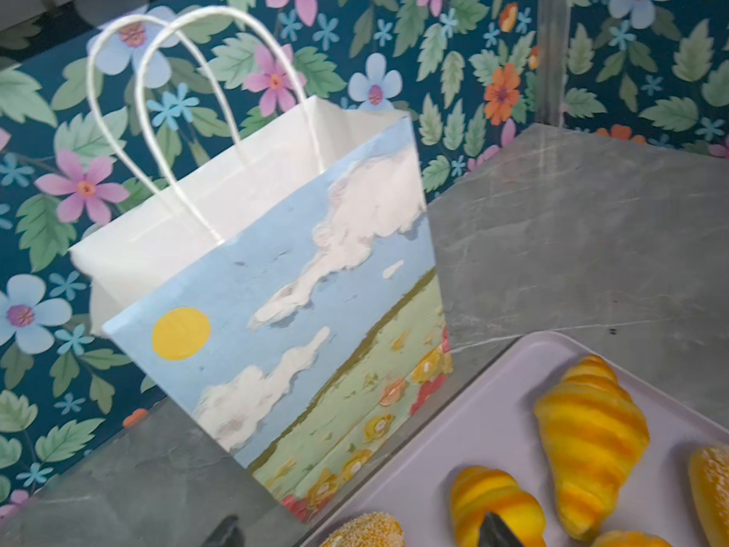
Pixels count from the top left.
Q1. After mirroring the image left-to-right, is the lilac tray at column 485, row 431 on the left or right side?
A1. left

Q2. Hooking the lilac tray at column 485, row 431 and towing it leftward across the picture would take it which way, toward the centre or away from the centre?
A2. toward the centre

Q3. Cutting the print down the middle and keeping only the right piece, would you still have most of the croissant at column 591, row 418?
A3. yes

